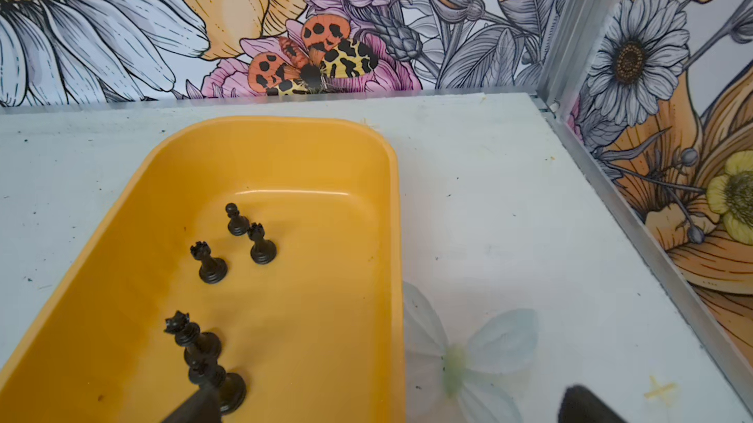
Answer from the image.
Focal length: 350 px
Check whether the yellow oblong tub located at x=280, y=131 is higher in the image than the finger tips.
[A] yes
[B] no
[A] yes

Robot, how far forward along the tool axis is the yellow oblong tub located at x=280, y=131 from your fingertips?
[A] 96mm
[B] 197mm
[B] 197mm

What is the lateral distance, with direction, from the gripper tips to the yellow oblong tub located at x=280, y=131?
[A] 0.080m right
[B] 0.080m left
[B] 0.080m left

